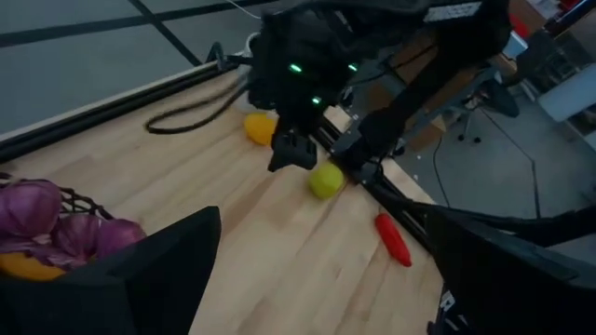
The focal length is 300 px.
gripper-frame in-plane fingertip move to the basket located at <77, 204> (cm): left: 27.3 / down: 10.3
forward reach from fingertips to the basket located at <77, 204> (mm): 220
